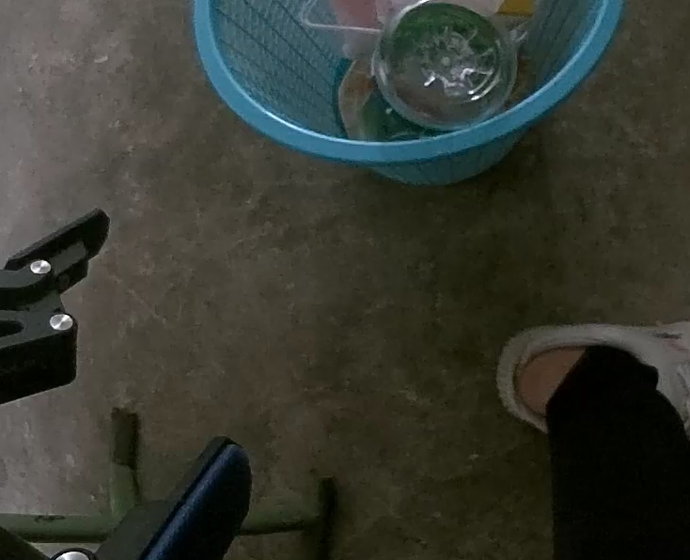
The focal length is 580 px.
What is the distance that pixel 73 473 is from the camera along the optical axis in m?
0.58

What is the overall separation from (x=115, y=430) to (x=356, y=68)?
0.41 m

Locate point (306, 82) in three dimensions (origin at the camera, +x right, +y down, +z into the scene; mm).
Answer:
(-33, -148, 426)

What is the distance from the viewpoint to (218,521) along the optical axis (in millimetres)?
97

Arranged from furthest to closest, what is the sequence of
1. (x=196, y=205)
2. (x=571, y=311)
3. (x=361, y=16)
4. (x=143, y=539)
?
(x=196, y=205) > (x=571, y=311) > (x=361, y=16) > (x=143, y=539)

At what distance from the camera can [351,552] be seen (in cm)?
49.4

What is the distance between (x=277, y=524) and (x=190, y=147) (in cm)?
36.0

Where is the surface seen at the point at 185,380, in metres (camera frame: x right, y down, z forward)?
(-0.156, 0.093, 0.544)

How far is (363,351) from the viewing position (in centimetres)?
50.2

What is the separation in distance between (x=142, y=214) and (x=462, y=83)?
1.311 ft

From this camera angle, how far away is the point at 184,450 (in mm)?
541

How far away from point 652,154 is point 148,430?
545 millimetres

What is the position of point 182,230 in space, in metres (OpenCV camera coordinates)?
(-0.160, -0.048, 0.556)

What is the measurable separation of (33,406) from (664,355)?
642 mm

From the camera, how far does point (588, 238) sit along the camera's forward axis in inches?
18.19

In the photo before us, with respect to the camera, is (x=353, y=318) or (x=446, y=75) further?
(x=353, y=318)

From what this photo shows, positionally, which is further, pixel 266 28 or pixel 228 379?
pixel 228 379

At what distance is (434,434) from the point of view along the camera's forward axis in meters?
0.48

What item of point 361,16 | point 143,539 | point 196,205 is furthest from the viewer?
point 196,205

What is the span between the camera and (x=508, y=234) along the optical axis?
1.572 feet

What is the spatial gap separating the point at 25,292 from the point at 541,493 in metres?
0.43

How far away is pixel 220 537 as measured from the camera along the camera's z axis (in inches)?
3.85

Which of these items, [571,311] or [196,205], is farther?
[196,205]
